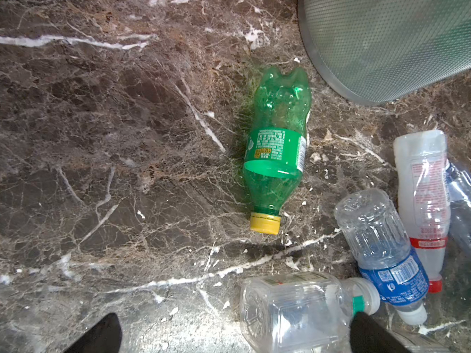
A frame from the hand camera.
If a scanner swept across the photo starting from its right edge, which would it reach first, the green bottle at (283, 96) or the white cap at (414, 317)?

the white cap

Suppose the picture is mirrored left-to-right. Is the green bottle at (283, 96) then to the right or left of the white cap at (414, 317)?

right

